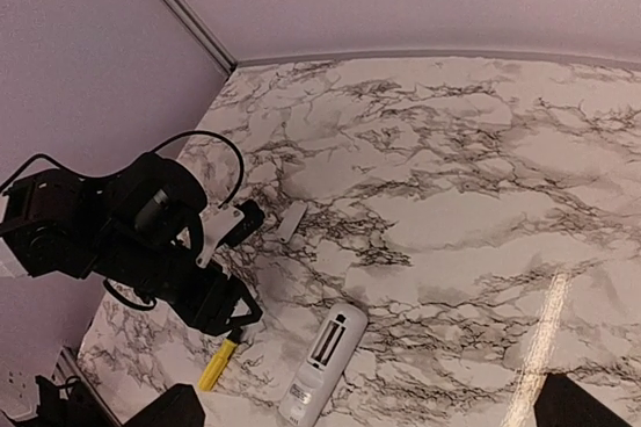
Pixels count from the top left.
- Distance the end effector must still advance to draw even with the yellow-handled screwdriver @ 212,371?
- around 24.7 cm
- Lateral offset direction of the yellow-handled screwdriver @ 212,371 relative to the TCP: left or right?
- left
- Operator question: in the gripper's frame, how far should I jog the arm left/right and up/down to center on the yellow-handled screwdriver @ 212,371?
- 18.7 cm left and 29.6 cm down
